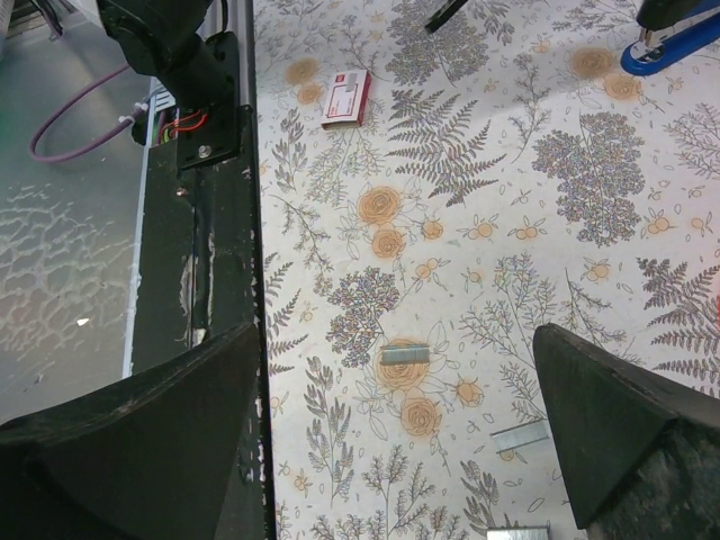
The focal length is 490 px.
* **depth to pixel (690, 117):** 37.8 cm
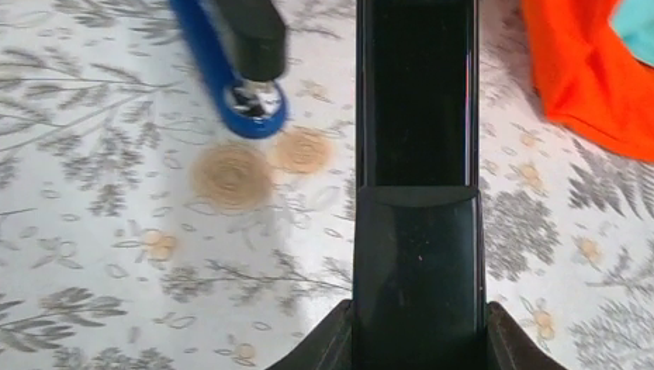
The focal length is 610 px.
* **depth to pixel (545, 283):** 33.5 cm
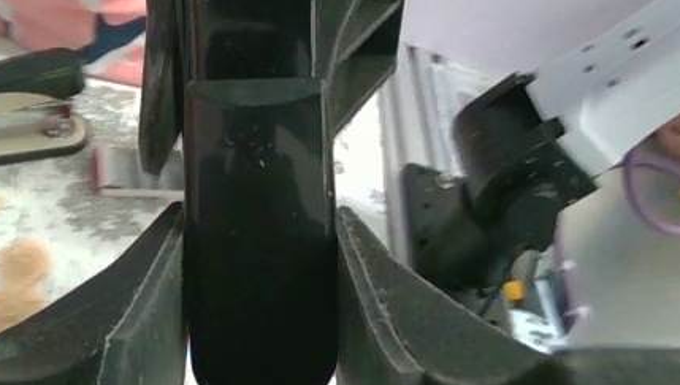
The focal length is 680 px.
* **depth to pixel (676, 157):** 80.3 cm
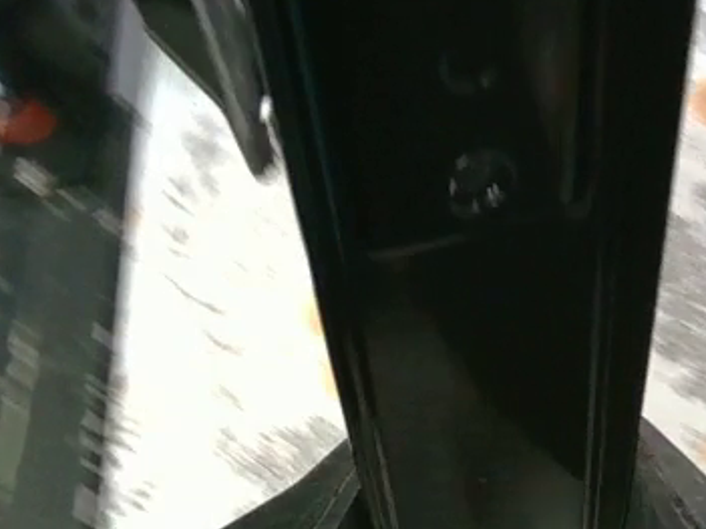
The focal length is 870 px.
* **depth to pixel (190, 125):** 54.5 cm
